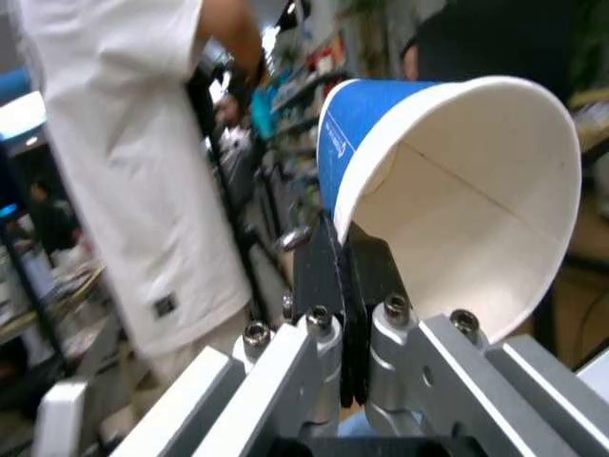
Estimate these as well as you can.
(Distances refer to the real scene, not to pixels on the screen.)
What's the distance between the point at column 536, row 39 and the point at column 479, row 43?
about 19.8 centimetres
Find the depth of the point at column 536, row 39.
about 89.6 centimetres
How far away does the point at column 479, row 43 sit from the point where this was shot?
about 106.8 centimetres
